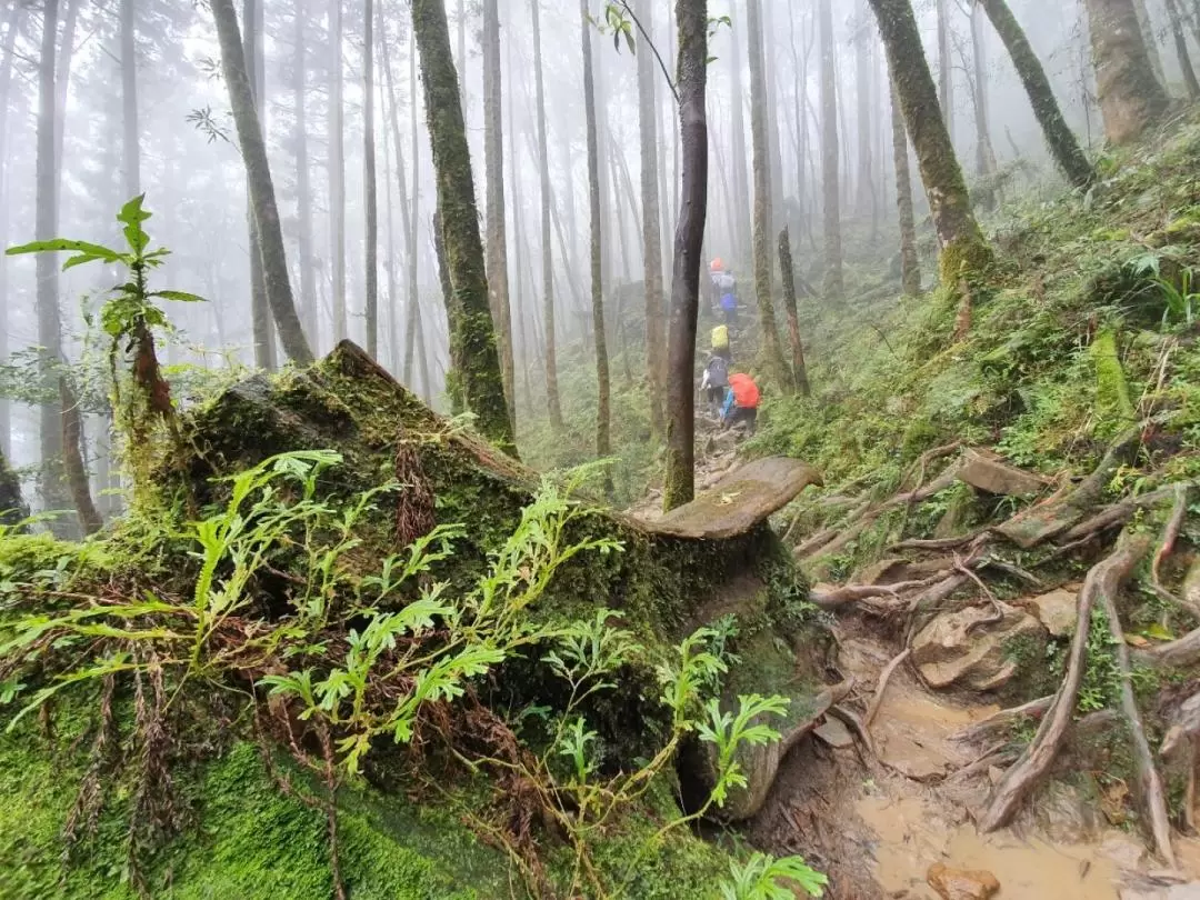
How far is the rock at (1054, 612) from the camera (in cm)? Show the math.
Endpoints: (1060, 588), (1060, 638)
Actual size: about 27.8 cm
Size in the image = 638 - 588 = 50 px
Focal length: about 560 px
Distance = focal length * actual size / size in the image = 560 * 27.8 / 50 = 311.4 cm
